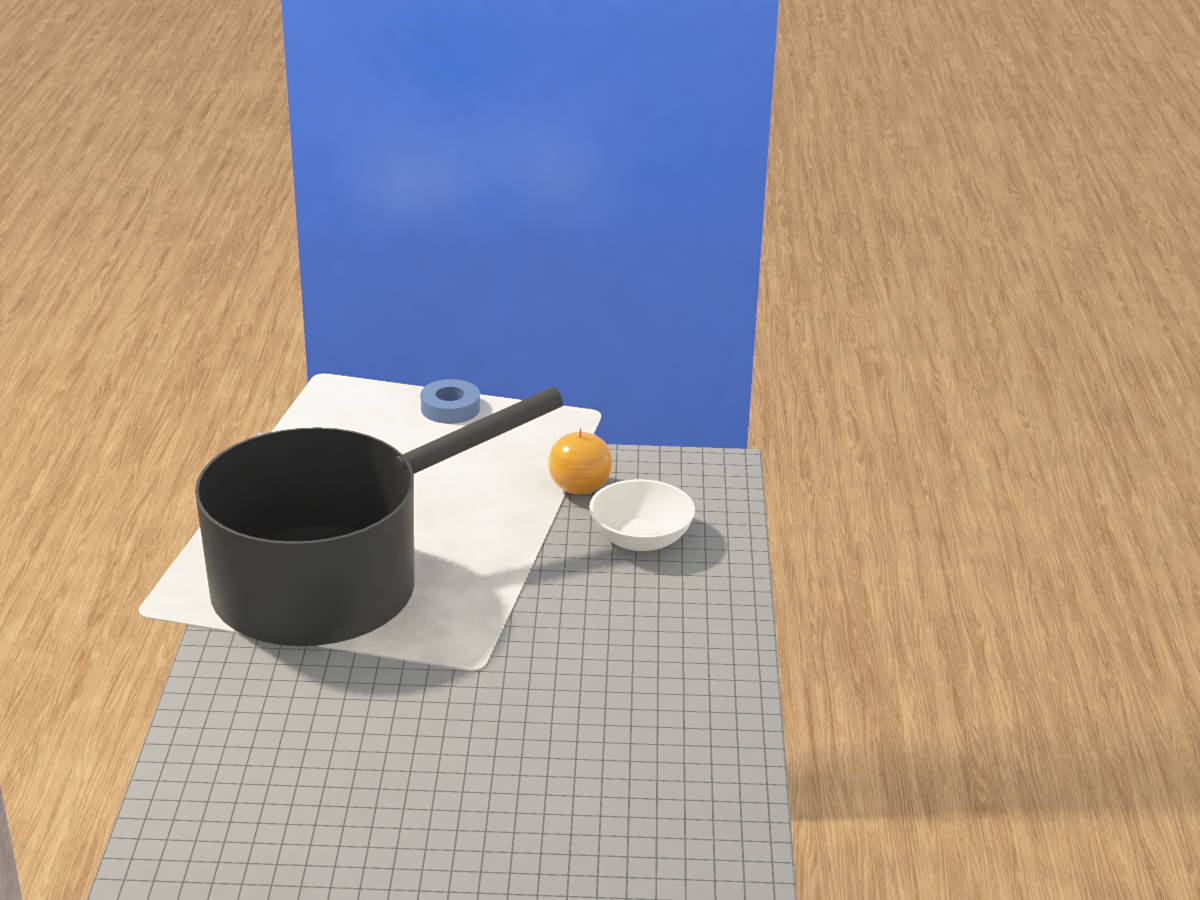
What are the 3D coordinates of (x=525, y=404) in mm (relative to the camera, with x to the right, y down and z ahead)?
(-72, -44, 1824)

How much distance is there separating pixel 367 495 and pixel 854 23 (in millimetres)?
4377

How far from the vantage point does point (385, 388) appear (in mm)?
2124

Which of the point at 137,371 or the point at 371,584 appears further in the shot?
the point at 137,371

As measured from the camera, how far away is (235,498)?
5.953ft

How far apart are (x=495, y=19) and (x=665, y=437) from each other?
1.935ft

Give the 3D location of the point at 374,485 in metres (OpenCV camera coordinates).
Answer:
(-0.219, 0.035, 1.835)

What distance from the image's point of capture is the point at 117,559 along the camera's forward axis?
3324 mm

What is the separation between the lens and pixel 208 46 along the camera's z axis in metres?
5.581

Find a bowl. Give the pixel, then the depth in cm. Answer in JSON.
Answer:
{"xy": [642, 514], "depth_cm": 190.6}

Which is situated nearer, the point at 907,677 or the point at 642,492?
the point at 642,492

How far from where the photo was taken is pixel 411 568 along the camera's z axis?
1.771 metres

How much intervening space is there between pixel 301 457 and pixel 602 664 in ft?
1.216

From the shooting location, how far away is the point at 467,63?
2186 millimetres

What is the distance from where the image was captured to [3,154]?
4.859 metres

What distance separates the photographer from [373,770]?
1.578 m

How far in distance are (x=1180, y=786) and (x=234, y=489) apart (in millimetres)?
1693
